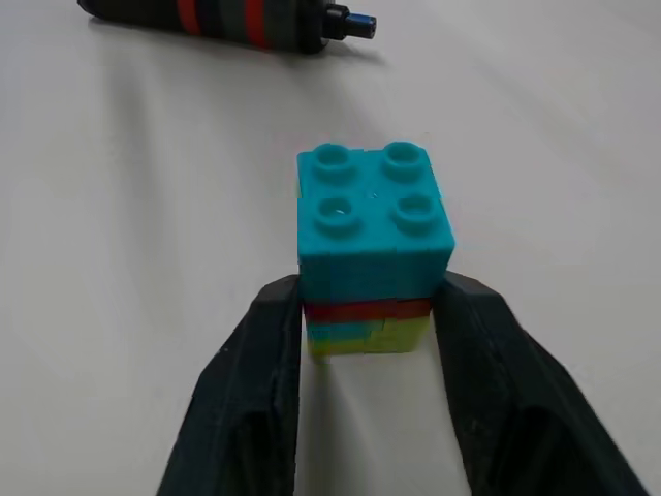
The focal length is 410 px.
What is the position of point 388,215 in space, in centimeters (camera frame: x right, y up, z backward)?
(1.3, 0.7, -8.3)

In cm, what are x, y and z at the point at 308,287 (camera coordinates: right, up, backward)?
(-0.4, -0.8, -8.7)

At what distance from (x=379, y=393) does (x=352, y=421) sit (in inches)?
0.41

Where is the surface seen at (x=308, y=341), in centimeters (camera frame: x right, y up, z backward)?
(-0.5, -2.4, -10.3)

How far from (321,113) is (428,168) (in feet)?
0.367

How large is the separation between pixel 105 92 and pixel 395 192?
18.0 centimetres

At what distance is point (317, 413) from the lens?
10.6 centimetres

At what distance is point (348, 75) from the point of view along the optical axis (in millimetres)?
208

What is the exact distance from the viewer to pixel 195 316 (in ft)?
0.399

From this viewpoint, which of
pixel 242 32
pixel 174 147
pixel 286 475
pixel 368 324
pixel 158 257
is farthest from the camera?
pixel 242 32

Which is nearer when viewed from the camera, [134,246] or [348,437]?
[348,437]

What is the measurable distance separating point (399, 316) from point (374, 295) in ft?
0.037

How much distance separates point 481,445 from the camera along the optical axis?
67mm

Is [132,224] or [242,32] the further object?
[242,32]

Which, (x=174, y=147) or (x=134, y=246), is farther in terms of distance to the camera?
(x=174, y=147)

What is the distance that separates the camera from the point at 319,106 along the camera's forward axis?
0.627 feet

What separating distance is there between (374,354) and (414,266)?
0.043 meters

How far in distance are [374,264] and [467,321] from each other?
2.0 centimetres

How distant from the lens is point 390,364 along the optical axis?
11.3 centimetres

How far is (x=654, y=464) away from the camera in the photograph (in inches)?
3.87

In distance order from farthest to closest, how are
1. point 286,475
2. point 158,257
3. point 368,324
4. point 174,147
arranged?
point 174,147
point 158,257
point 368,324
point 286,475

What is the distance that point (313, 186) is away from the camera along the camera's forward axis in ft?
0.292

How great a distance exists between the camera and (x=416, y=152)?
0.296 feet
